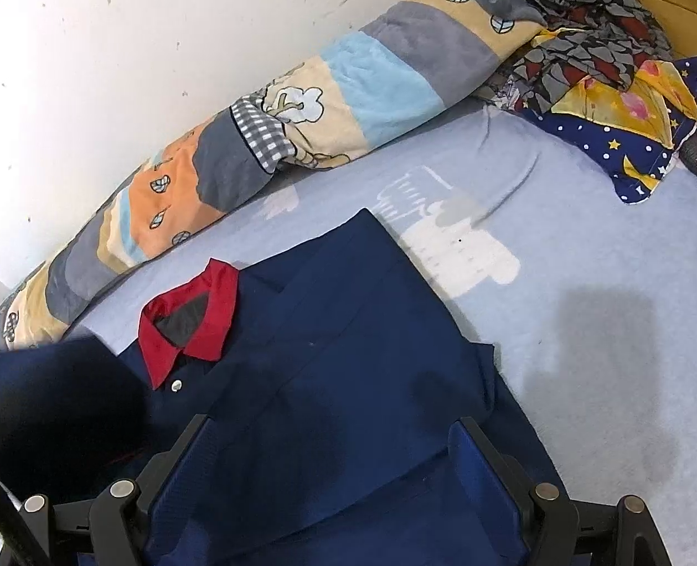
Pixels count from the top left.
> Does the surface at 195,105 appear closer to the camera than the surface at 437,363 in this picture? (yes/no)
No
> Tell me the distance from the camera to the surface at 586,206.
0.295 meters
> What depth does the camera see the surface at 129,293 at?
0.563 meters
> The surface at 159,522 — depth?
0.057 meters
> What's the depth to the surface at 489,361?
0.224 meters
